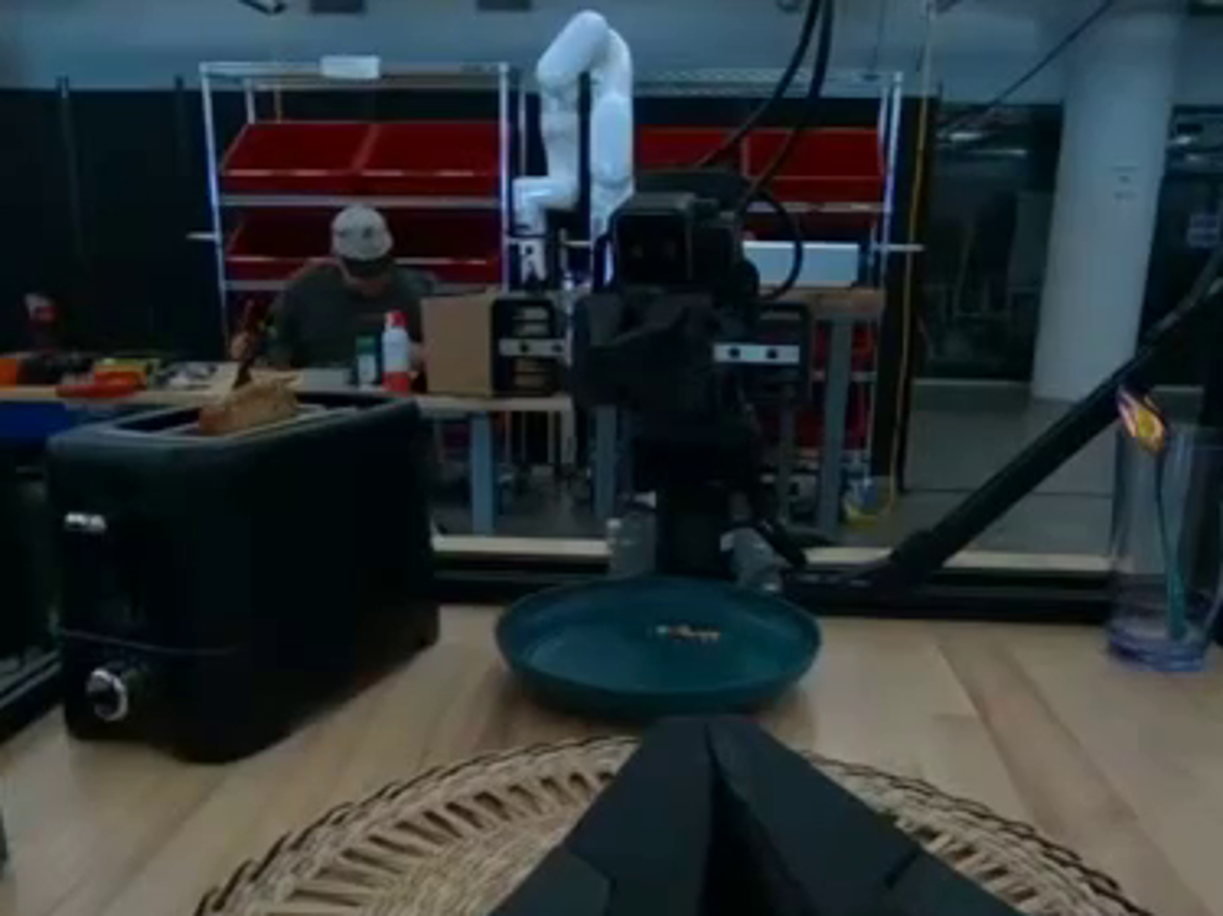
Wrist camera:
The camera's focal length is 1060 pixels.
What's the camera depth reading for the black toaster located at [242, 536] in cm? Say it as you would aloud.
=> fifty-three centimetres
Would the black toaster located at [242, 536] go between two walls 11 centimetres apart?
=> no
